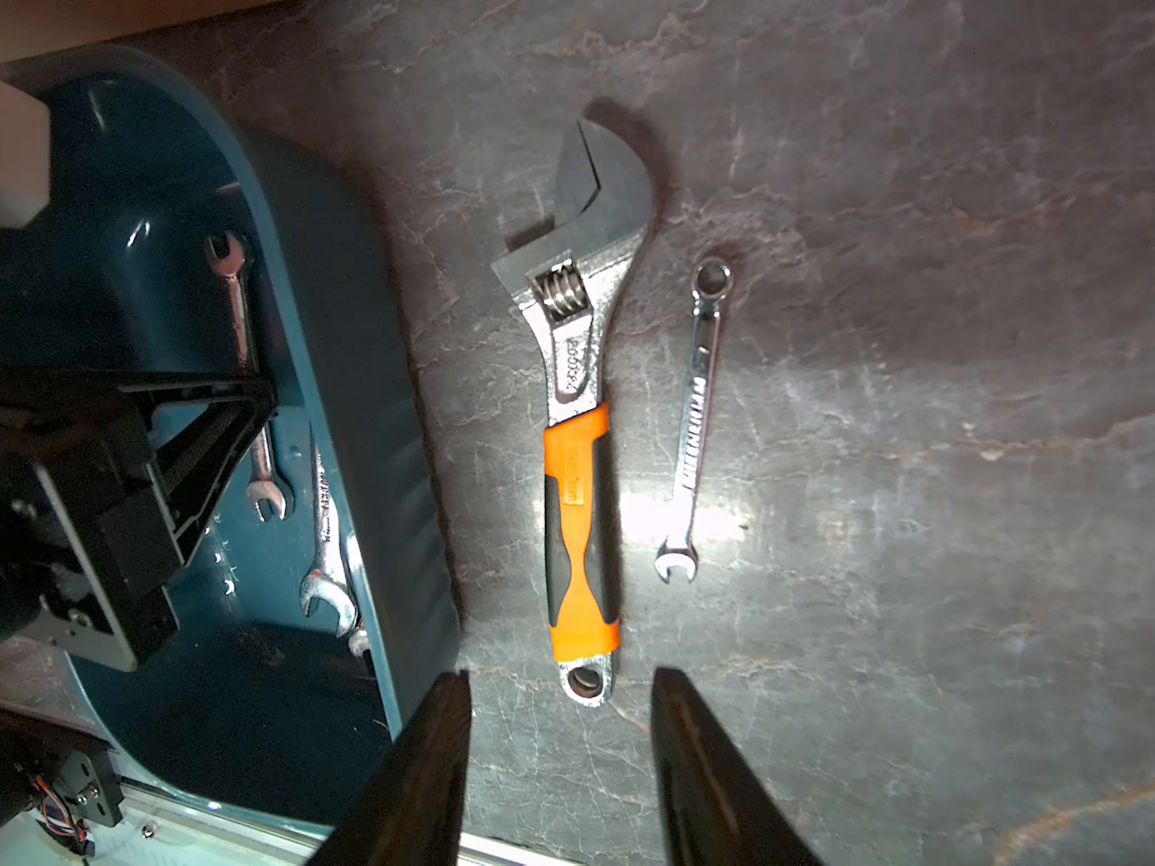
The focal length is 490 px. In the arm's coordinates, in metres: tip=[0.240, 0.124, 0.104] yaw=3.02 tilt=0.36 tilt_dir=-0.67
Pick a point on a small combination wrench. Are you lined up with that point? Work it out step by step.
Small combination wrench: at (324, 584)
Where the gripper would land: (637, 499)
Error right in the image ≈ -0.148 m
Error up in the image ≈ -0.060 m
Image right, in the arm's axes = (cos(yaw), sin(yaw)) = (cos(3.02), sin(3.02)) = (-0.993, 0.121)
Image up, in the arm's axes = (-sin(yaw), cos(yaw)) = (-0.121, -0.993)
Move = error right × image right + error up × image up = -0.148 × (-0.993, 0.121) + (-0.060) × (-0.121, -0.993) = (0.154, 0.042) m
Goal = tip + move = (0.240, 0.124) + (0.154, 0.042) = (0.394, 0.166) m
Distance to move = √(0.154² + 0.042²) = 0.160 m
Lined up (within 0.02 m)? 0.160 ≥ 0.02, so no
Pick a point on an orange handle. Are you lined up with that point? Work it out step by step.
Orange handle: at (579, 503)
Where the gripper would land: (637, 499)
Error right in the image ≈ -0.019 m
Error up in the image ≈ 0.002 m
Image right, in the arm's axes = (cos(yaw), sin(yaw)) = (cos(3.02), sin(3.02)) = (-0.993, 0.121)
Image up, in the arm's axes = (-sin(yaw), cos(yaw)) = (-0.121, -0.993)
Move = error right × image right + error up × image up = -0.019 × (-0.993, 0.121) + 0.002 × (-0.121, -0.993) = (0.019, -0.004) m
Goal = tip + move = (0.240, 0.124) + (0.019, -0.004) = (0.259, 0.120) m
Distance to move = √(0.019² + (-0.004)²) = 0.019 m
Lined up (within 0.02 m)? 0.019 < 0.02, so yes
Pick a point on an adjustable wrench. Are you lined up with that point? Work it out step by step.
Adjustable wrench: at (564, 275)
Where the gripper would land: (637, 499)
Error right in the image ≈ -0.025 m
Error up in the image ≈ 0.075 m
Image right, in the arm's axes = (cos(yaw), sin(yaw)) = (cos(3.02), sin(3.02)) = (-0.993, 0.121)
Image up, in the arm's axes = (-sin(yaw), cos(yaw)) = (-0.121, -0.993)
Move = error right × image right + error up × image up = -0.025 × (-0.993, 0.121) + 0.075 × (-0.121, -0.993) = (0.016, -0.077) m
Goal = tip + move = (0.240, 0.124) + (0.016, -0.077) = (0.256, 0.047) m
Distance to move = √(0.016² + (-0.077)²) = 0.079 m
Lined up (within 0.02 m)? 0.079 ≥ 0.02, so no
